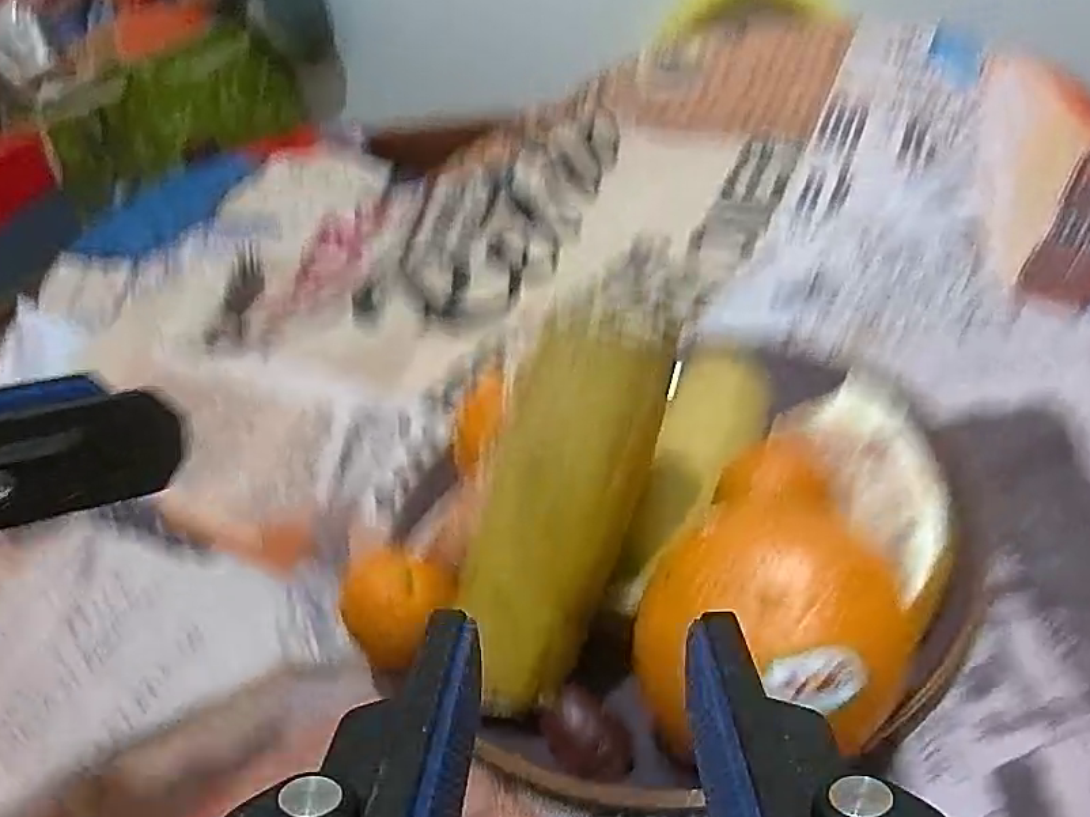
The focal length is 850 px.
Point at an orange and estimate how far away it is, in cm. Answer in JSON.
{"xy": [392, 587], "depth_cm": 22.9}
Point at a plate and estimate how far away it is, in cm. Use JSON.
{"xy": [655, 783], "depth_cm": 20.4}
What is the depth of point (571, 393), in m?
0.21
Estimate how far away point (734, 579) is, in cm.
18.2
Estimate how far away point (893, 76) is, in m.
0.57
